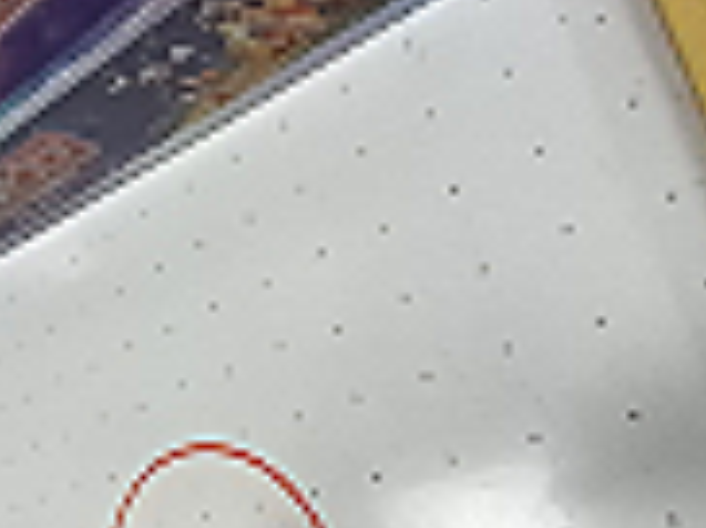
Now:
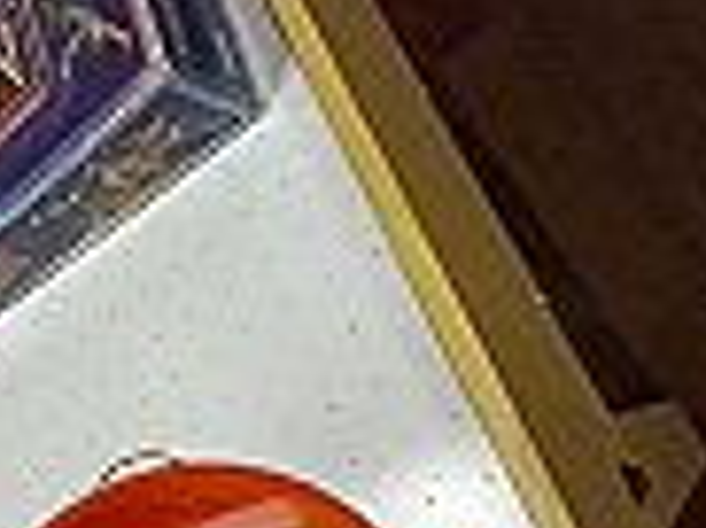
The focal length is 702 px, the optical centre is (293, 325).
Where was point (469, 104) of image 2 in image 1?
hidden
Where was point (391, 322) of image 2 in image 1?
[680, 316]
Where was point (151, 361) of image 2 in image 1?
[247, 316]
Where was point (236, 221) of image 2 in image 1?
[416, 126]
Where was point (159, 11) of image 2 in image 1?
out of view
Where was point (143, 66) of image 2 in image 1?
out of view
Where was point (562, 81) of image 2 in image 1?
out of view
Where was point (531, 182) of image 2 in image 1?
hidden
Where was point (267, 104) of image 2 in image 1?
out of view
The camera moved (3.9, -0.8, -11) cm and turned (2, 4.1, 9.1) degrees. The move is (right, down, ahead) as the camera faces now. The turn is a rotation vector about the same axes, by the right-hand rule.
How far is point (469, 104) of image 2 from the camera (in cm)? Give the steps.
Match in image 1: hidden, so can't triangulate
Depth: about 106.6 cm
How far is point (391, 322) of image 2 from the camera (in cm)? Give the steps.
Match in image 1: (680, 316)
Lens distortion: small
Without the rotation = (680, 316) rotated by (-2, -4.1, -9.1) degrees = (613, 285)
Parallax in x = 613 - 391 = 222 px
Pixels from centre = 613 - 293 = 320 px
Depth = (focal length * move right - pixels from centre * move ahead) / parallax = (702 * 3.9 - 320 * (-11)) / 222 = (2737.8 - (-3520)) / 222 = 6257.8 / 222 = 28.2 cm
